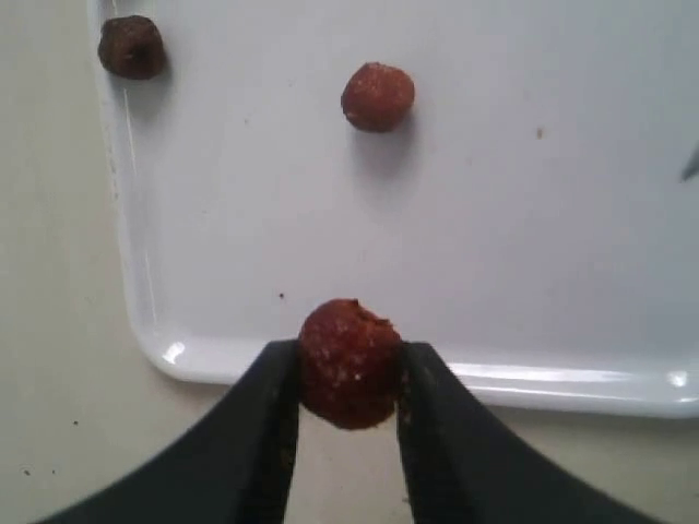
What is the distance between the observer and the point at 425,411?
91 millimetres

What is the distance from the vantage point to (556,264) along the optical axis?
0.203 metres

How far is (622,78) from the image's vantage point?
0.186m

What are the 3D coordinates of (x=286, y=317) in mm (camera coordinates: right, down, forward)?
(-27, 36, 240)

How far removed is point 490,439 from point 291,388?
0.040 m

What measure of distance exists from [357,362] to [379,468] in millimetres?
153

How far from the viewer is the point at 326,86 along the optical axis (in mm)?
216

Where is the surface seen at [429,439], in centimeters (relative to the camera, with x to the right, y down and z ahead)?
(1.3, 3.3, 8.8)

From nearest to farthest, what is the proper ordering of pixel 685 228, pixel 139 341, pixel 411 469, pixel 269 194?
pixel 411 469, pixel 685 228, pixel 269 194, pixel 139 341

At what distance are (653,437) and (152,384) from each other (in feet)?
0.727

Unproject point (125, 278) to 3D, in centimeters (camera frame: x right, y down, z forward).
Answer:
(-10.7, 2.0, 26.0)

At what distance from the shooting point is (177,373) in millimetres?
257

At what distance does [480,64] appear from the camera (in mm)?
198

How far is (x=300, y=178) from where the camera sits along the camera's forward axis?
8.91 inches

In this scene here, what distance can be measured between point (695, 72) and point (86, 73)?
0.244 m

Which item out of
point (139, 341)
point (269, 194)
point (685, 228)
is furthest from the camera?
point (139, 341)

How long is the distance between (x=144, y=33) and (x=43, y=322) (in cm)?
16.0

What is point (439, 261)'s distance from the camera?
8.48 inches

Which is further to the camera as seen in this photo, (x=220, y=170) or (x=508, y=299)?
(x=220, y=170)

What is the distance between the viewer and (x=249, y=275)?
0.794ft

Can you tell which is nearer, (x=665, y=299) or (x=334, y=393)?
(x=334, y=393)

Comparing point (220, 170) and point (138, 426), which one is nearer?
point (220, 170)

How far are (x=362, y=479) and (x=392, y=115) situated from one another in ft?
0.532
